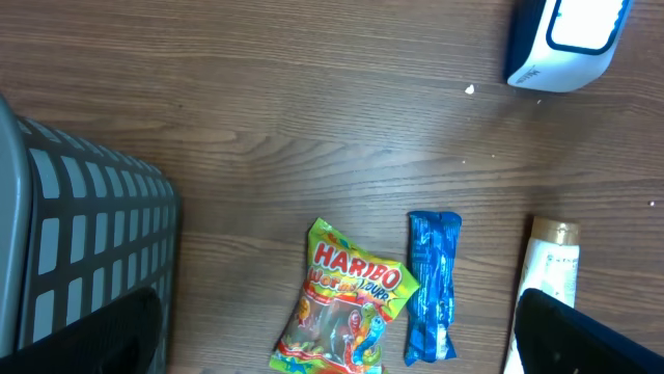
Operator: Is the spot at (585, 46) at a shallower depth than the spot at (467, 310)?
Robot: yes
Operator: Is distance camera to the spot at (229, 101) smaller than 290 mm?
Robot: no
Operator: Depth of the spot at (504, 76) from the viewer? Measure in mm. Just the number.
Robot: 416
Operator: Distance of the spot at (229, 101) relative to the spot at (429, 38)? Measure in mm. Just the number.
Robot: 255
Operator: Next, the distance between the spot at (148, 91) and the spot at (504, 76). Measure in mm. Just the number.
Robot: 434
